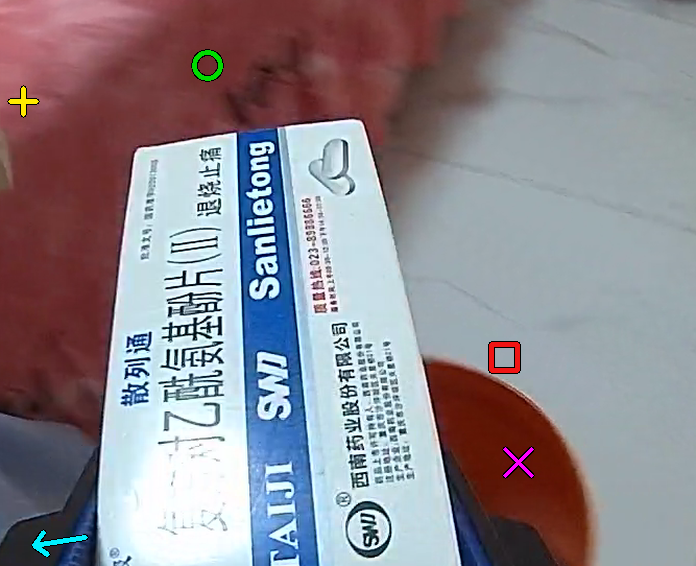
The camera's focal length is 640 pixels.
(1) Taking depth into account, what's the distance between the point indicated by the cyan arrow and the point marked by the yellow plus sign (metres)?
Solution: Roughly 0.389 m
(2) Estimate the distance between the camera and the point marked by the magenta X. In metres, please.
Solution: Roughly 0.375 m
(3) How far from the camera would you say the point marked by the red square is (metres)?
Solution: Roughly 0.795 m
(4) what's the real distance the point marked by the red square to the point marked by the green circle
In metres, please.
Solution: Roughly 0.497 m
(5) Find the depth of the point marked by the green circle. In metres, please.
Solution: Roughly 0.547 m
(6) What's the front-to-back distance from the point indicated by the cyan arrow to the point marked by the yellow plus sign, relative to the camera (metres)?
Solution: Roughly 0.305 m
